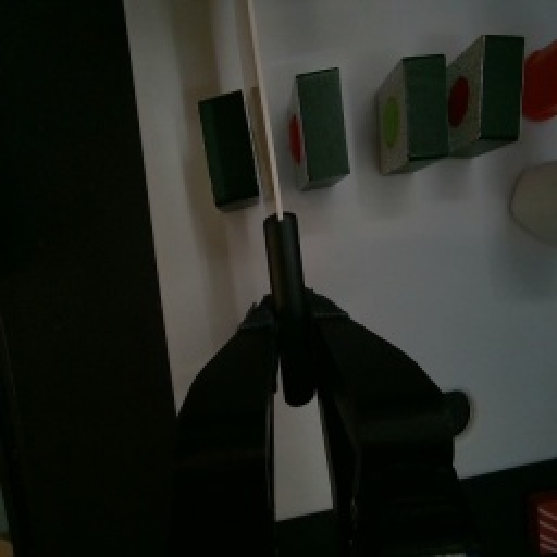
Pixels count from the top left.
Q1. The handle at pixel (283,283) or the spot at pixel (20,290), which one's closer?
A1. The handle at pixel (283,283)

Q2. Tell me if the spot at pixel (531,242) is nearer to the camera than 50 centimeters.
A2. Yes

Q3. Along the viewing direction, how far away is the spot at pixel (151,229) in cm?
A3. 18.6 centimeters

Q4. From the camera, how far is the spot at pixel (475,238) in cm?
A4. 19.6 centimeters

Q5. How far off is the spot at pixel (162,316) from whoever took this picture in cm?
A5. 18.8 centimeters

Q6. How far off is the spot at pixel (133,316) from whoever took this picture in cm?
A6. 18.7 centimeters

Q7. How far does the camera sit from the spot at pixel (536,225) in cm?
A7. 18.3 centimeters

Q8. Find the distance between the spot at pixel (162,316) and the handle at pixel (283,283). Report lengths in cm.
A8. 10.6 centimeters

